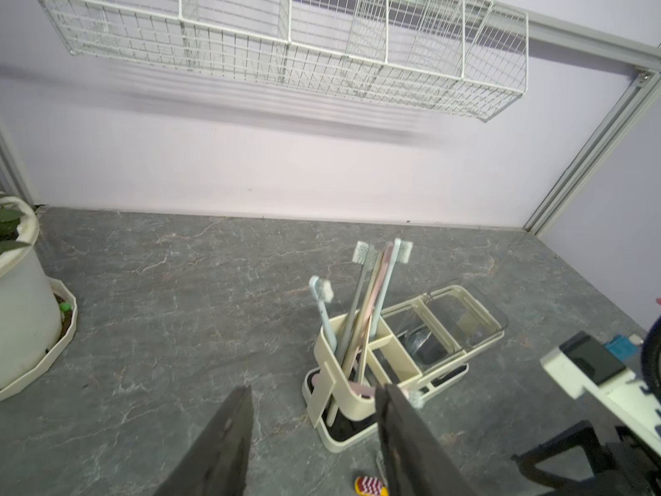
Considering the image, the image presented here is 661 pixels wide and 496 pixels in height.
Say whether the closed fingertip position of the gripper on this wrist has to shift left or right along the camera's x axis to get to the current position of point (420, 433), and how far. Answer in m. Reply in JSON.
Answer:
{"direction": "right", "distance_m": 0.030}

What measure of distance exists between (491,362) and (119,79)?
0.695 meters

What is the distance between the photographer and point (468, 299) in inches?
15.07

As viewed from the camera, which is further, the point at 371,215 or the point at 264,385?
the point at 371,215

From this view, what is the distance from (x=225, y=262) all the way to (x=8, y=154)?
1.275 feet

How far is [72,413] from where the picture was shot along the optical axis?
26.1 cm

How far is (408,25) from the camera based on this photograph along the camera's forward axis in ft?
1.504

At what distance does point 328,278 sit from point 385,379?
0.806 ft

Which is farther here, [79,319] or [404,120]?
[404,120]

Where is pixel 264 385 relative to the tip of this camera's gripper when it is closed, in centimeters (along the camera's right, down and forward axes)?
(-7.2, 10.4, 23.4)

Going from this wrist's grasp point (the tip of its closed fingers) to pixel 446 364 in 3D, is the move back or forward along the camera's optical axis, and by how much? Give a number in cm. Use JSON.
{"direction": "forward", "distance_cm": 20.4}

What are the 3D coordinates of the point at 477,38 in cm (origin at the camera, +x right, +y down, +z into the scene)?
(24.0, -32.4, 47.5)

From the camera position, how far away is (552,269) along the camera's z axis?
2.233ft

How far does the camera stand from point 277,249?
0.508 m

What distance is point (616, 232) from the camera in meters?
0.679

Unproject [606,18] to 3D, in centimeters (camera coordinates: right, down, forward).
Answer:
(49.0, -38.5, 53.1)

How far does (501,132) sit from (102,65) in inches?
29.72

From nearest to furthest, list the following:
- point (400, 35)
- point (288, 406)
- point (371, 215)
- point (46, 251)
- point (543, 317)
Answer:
point (288, 406), point (46, 251), point (400, 35), point (543, 317), point (371, 215)

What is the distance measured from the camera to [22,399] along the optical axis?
0.258 metres

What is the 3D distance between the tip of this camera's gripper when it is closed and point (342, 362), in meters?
0.197

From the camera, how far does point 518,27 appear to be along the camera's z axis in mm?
474

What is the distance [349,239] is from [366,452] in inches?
14.01

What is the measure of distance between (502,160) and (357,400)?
2.182 ft

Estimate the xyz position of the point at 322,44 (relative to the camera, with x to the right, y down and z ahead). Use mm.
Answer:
(-14, -307, 446)

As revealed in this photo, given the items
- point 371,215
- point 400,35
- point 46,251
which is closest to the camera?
point 46,251

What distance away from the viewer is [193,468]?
2.40 inches

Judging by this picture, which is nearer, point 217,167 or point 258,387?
point 258,387
